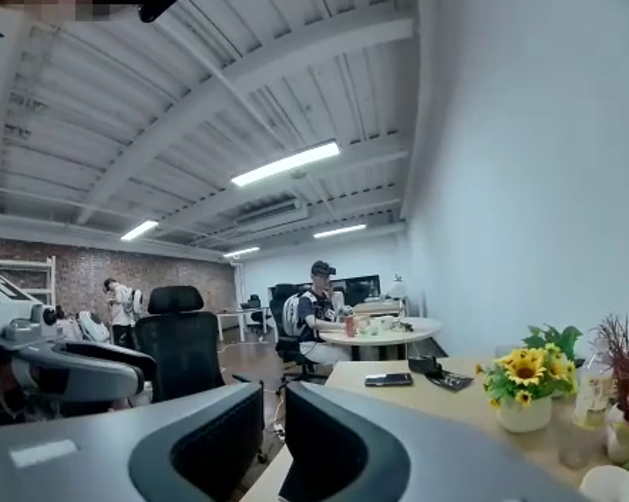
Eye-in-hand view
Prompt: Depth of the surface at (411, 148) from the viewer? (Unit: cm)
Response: Estimated at 261.7 centimetres.

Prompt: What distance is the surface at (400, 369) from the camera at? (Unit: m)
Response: I'd say 0.774 metres.

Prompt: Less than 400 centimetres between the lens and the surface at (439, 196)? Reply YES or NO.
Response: YES

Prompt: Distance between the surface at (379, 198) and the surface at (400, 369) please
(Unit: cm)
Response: Just about 410.2 centimetres.

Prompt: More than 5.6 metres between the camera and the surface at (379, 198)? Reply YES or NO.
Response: NO

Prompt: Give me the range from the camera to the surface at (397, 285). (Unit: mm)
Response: It's about 1497 millimetres away.

